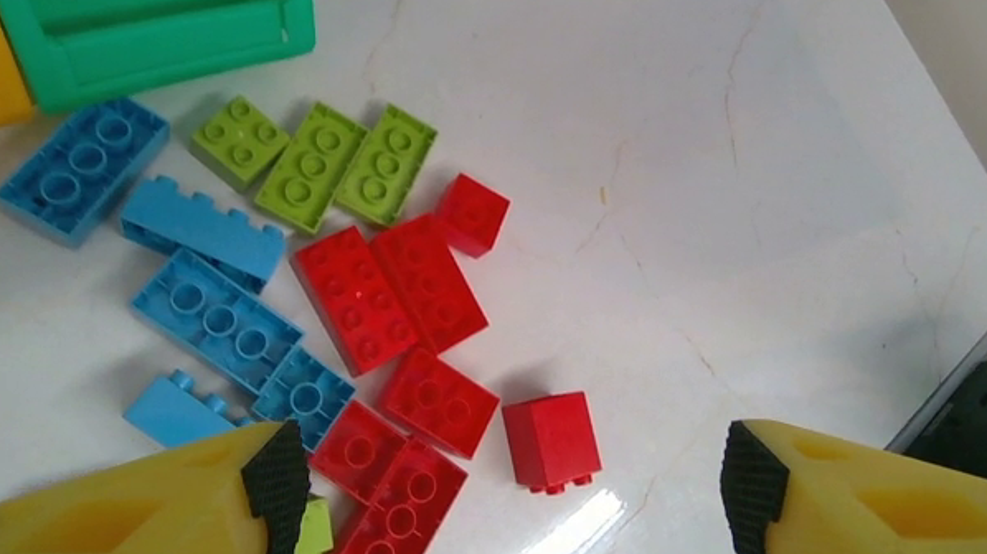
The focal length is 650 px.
Query: If I want to set a napkin beside the blue brick at <190, 302> on the side away from the red lego at <550, 427>, which side of the blue brick at <190, 302> is that in the image, left or right?
[A] right
[B] left
Result: B
Query: Suppose someone rolled the red lego at <550, 427> directly at the blue lego at <76, 178>. Would it head toward the right or left of the photo?
[A] left
[B] right
Result: A
Query: If you spun the picture half a turn, which of the blue brick at <190, 302> or the red lego at <550, 427> would sit lower in the frame?
[A] the blue brick
[B] the red lego
Result: A
